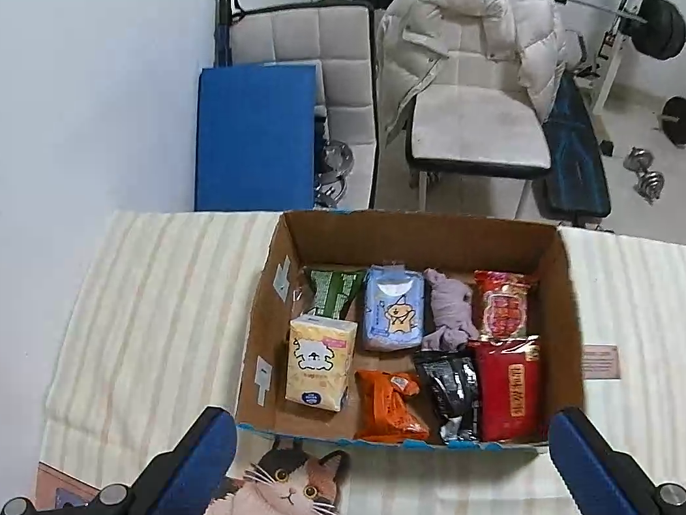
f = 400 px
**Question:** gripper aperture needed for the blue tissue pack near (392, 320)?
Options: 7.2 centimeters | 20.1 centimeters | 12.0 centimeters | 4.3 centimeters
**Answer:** 7.2 centimeters

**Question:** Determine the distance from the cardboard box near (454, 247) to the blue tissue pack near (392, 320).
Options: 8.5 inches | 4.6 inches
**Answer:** 4.6 inches

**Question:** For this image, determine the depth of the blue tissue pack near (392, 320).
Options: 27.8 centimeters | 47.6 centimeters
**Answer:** 47.6 centimeters

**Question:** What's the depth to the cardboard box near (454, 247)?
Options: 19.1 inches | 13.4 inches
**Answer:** 19.1 inches

